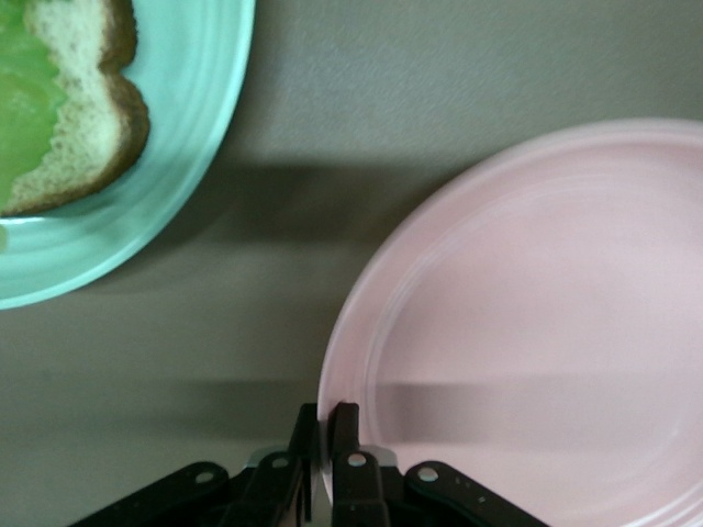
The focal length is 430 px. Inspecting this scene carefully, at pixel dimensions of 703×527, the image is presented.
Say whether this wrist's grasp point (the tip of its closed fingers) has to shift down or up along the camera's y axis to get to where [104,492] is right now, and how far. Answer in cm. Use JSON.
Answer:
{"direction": "down", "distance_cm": 3.4}

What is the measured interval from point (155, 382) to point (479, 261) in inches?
5.27

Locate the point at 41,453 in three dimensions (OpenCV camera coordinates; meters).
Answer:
(-0.131, 0.077, 0.176)

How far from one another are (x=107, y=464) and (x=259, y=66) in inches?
6.72

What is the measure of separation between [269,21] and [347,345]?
0.111m

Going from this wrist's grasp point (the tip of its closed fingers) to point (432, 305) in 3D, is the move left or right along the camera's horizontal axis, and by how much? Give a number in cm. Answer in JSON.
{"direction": "right", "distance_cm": 3.9}

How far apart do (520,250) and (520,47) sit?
68mm

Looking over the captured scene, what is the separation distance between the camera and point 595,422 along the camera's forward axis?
6.69 inches

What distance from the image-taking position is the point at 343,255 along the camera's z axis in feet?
0.512

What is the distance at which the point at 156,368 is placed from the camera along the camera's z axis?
0.546ft

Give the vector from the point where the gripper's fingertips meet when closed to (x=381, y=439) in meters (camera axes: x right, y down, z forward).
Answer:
(0.021, 0.005, 0.002)

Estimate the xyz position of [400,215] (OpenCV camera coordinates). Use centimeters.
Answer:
(1.6, -1.9, 15.2)

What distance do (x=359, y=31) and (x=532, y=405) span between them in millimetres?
152

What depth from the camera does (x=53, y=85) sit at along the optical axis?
116 millimetres

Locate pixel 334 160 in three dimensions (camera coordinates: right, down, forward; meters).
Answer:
(-0.007, -0.037, 0.147)

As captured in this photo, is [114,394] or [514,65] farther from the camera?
[114,394]

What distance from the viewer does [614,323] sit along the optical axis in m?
0.159

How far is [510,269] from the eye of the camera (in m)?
0.154

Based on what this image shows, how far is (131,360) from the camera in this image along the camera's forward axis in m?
0.165

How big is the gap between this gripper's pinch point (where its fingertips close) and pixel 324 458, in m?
0.021

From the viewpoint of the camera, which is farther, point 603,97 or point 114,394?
point 114,394

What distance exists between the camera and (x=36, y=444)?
0.574ft

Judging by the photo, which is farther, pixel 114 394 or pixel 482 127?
pixel 114 394

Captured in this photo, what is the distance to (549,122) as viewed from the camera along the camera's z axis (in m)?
0.144

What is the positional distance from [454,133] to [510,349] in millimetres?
83
